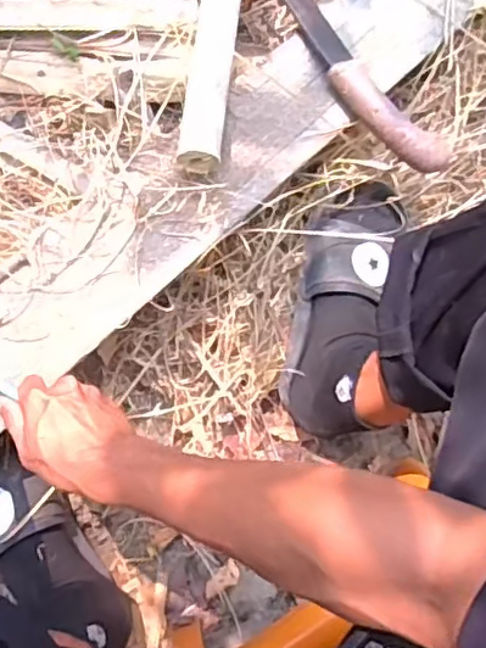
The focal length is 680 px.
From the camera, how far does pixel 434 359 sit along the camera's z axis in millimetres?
536

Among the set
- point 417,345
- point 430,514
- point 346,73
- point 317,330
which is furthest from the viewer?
point 317,330

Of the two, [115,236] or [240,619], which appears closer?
[115,236]

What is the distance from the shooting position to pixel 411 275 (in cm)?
54.9

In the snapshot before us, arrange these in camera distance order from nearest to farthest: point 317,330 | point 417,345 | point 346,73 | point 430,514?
point 430,514 → point 417,345 → point 346,73 → point 317,330

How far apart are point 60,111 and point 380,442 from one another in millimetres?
495

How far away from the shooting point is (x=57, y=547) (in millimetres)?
626

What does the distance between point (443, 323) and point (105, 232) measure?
285 millimetres

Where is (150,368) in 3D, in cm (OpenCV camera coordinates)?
(-9.4, 4.4, 67.9)

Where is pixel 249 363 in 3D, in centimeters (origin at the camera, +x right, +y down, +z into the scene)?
(0.4, 3.9, 70.0)

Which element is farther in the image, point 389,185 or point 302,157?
point 389,185

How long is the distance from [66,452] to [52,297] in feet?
0.501

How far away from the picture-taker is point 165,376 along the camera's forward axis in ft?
2.274

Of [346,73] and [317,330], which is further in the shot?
[317,330]

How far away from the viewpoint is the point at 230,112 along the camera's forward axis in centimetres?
61.7

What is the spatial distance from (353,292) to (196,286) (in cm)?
15.6

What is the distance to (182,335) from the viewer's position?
0.694 m

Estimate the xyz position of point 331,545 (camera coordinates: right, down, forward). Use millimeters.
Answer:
(41, 104, 336)

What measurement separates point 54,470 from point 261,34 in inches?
20.52

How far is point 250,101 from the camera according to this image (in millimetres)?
622

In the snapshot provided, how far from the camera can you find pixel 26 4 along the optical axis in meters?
0.701

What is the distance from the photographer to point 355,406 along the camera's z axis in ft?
2.041

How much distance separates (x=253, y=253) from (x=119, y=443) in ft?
0.912
